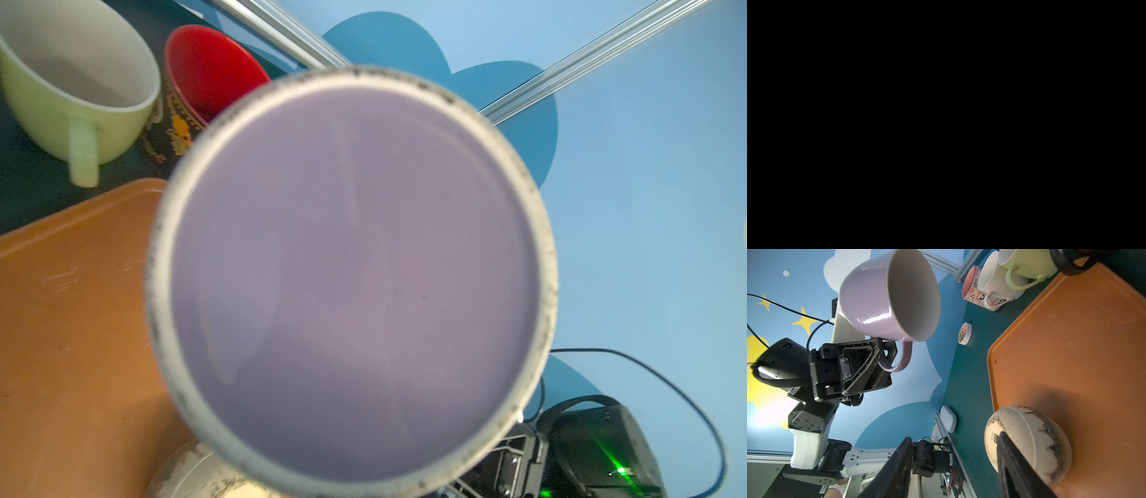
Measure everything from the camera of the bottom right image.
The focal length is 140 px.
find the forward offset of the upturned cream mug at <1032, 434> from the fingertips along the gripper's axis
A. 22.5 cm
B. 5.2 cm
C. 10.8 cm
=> B.
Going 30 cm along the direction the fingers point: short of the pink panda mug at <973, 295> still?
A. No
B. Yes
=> B.
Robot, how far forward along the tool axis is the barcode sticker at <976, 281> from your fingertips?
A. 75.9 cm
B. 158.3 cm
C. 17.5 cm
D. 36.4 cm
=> D.
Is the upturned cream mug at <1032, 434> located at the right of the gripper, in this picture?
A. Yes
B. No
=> A.
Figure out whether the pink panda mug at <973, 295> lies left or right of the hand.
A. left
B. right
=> B.
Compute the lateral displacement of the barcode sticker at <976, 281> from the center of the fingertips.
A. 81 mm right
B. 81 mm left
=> A.
